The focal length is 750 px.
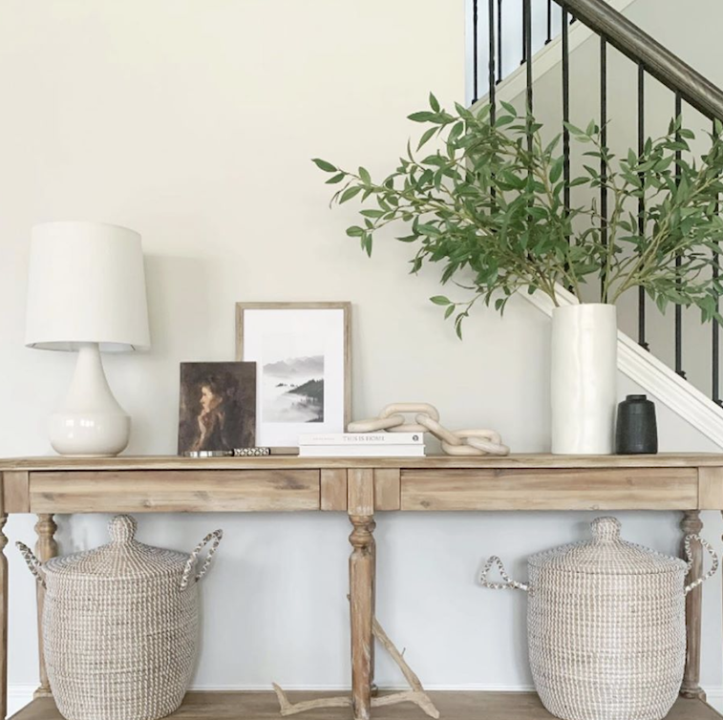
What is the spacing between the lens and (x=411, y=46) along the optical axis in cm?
216

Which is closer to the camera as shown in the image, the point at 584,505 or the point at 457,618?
the point at 584,505

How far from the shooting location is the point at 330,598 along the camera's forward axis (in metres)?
2.11

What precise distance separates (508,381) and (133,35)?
1.45m

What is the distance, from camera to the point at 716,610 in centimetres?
206

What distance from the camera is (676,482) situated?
170cm

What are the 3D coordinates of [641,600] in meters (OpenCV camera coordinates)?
(0.66, 0.56, 1.75)

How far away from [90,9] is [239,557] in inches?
63.8

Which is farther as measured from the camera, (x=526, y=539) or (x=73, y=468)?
(x=526, y=539)

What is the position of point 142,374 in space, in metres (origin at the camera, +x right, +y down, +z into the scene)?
(-0.62, 0.04, 2.14)

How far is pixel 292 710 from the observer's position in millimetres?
1854

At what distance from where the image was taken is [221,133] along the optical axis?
217 centimetres

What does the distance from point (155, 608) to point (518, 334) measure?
119 centimetres

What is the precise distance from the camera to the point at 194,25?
2.18 m

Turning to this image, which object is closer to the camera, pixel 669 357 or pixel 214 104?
pixel 214 104

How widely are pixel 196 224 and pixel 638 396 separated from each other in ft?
4.19

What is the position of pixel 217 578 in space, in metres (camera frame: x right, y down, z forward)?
(-0.41, 0.62, 2.13)

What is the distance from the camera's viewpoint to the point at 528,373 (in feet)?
6.90

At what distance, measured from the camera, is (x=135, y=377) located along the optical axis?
2.14 m

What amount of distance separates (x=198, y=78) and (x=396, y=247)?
2.45 ft

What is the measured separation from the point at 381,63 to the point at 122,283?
957 millimetres

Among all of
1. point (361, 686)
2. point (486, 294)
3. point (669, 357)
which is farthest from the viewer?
point (669, 357)

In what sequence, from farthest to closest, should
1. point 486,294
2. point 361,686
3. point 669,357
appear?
point 669,357
point 486,294
point 361,686
